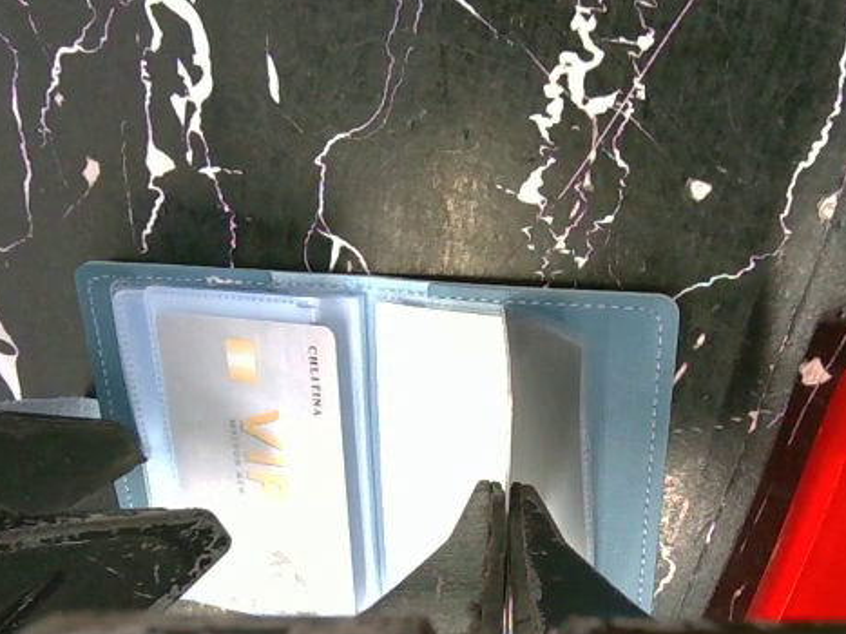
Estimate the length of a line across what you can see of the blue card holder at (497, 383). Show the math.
Actual span ≈ 14.7 cm
Edge pixels: (139, 434), (663, 462)
Span in the image = √((663 - 139)² + (462 - 434)²) = 525 px
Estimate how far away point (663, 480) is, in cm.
17.7
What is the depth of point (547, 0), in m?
0.147
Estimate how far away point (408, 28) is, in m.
0.155
